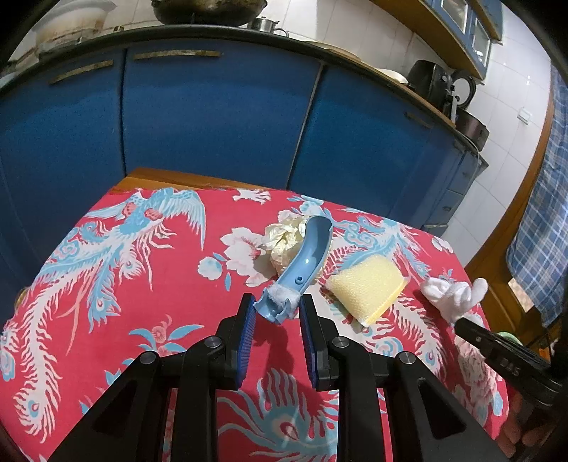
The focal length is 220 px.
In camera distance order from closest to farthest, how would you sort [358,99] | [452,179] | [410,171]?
[358,99] → [410,171] → [452,179]

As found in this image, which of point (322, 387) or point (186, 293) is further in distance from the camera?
point (186, 293)

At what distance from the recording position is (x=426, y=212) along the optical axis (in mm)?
900

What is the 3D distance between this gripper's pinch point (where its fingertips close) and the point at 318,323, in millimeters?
45

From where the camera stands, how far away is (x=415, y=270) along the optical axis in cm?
24.5

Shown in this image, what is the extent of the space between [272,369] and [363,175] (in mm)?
598

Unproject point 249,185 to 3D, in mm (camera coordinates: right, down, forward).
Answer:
(-44, -83, 305)

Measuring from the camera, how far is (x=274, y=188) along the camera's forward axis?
20.80 inches

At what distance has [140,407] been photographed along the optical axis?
0.130 feet

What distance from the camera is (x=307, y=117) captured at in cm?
42.5

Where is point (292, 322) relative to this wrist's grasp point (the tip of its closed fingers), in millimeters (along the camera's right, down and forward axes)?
(10, 27, 34)

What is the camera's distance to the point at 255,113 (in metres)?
0.377

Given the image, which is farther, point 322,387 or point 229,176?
point 229,176

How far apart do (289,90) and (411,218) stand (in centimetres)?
80.0

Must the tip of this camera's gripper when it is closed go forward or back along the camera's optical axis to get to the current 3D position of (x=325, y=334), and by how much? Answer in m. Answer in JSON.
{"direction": "back", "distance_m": 0.047}

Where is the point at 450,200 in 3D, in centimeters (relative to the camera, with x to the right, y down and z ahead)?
(94.9, -23.8, 93.2)

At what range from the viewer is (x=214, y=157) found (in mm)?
417

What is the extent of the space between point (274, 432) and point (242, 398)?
0.032 m

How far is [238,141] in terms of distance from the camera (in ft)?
1.345

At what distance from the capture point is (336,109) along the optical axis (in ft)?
1.382

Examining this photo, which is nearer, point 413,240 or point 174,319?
point 174,319

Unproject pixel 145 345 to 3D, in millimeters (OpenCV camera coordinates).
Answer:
(-95, 72, 122)

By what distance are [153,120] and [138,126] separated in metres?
0.031

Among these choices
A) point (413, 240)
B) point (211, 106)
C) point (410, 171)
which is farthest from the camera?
point (410, 171)

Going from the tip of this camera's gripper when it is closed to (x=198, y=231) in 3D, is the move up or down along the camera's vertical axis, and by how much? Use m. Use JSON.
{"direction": "up", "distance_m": 0.047}

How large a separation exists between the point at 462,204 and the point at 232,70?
4.754 feet

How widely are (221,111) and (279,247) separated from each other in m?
0.329
